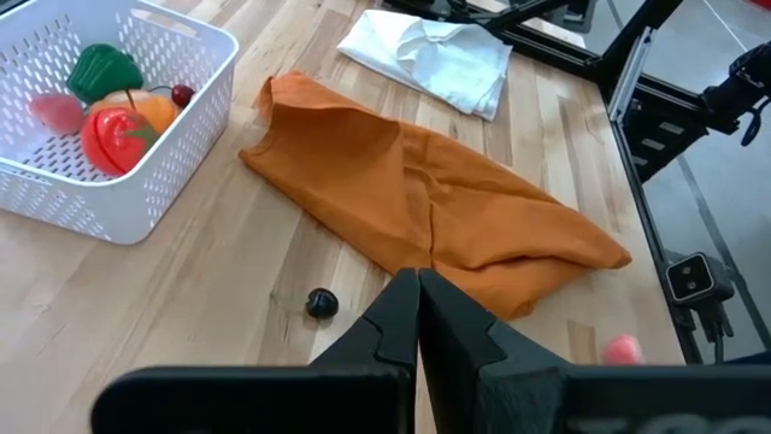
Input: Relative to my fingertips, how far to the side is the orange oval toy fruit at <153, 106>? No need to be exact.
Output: Left: 21 centimeters
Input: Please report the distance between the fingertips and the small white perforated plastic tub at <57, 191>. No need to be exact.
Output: Roughly 25 centimeters
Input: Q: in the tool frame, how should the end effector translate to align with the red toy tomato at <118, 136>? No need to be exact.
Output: Left: 22 centimeters, up: 1 centimeter
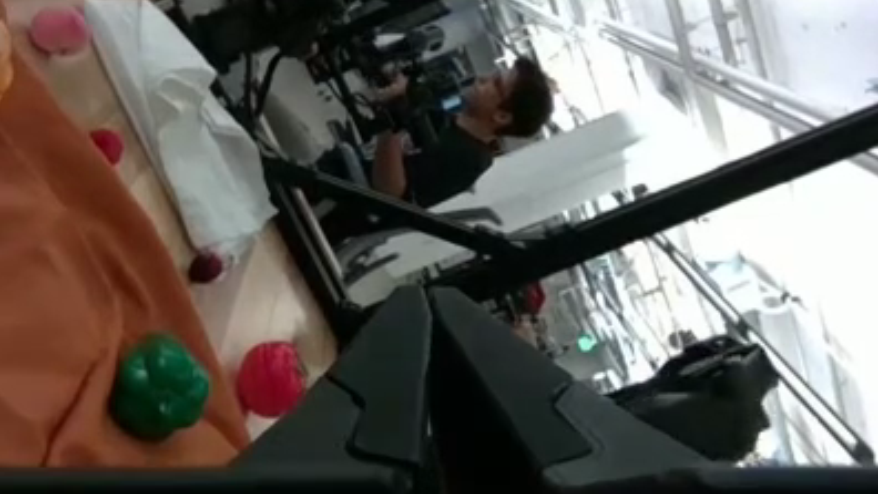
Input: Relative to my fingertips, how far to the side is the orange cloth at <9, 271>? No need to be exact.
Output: Left: 17 centimeters
